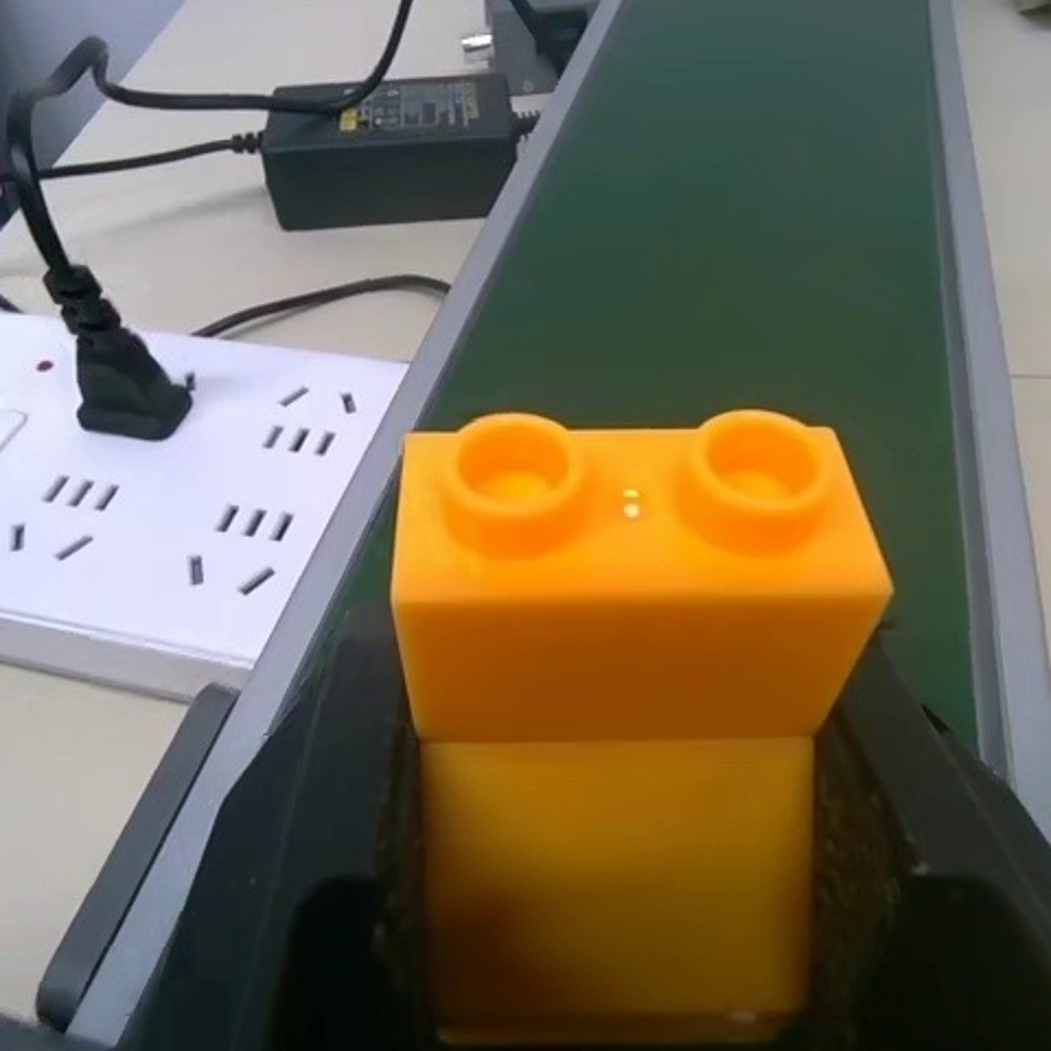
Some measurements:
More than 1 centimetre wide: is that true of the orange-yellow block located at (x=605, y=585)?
Yes.
